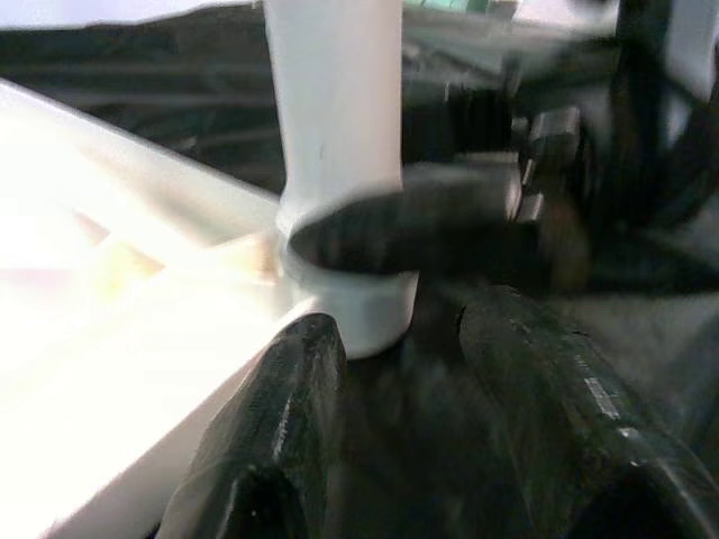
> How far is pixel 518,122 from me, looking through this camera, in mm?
118 mm
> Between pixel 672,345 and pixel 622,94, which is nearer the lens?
pixel 622,94
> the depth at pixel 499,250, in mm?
108 mm
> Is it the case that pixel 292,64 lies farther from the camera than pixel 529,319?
yes
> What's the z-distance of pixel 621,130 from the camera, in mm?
110 mm
